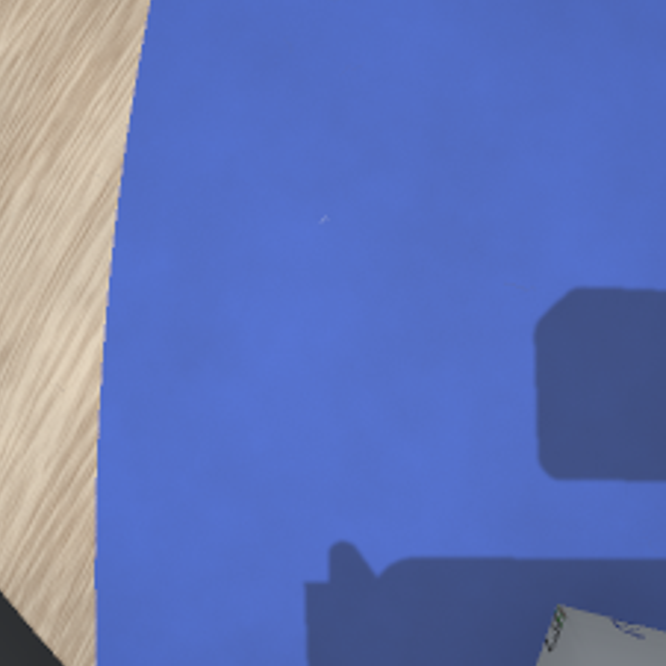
> Need depth of the spot at 655,222 from the camera.
0.271 m.
> Camera distance of the spot at 30,316?
0.293 m.
> Need depth of the spot at 231,225 from the camera.
0.285 m.
> Need depth of the spot at 626,384 from the camera.
0.272 m.
